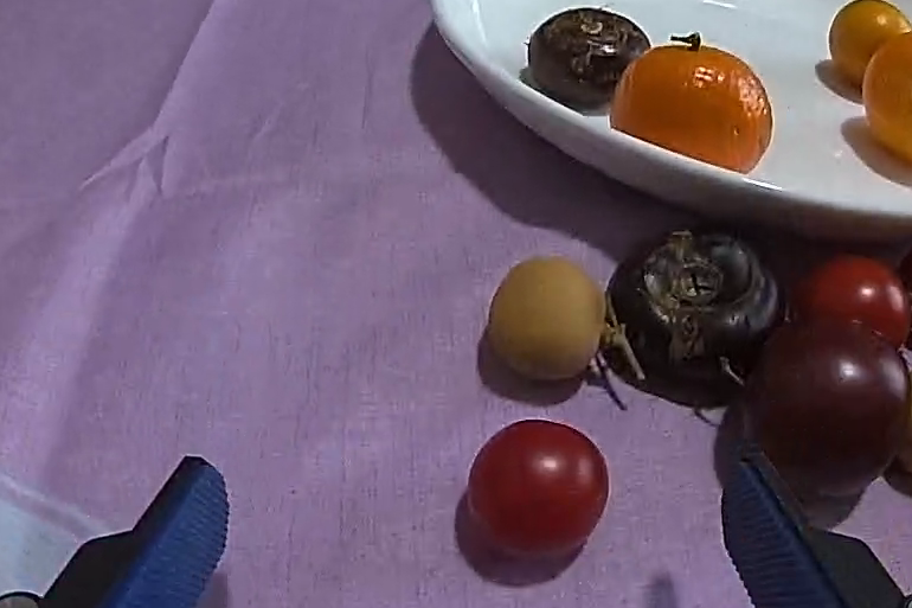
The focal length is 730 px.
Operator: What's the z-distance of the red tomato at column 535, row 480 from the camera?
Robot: The depth is 129 mm.
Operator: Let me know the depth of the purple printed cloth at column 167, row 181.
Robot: Maybe 228 mm.
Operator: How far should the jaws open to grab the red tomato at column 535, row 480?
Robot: I'd say 26 mm.
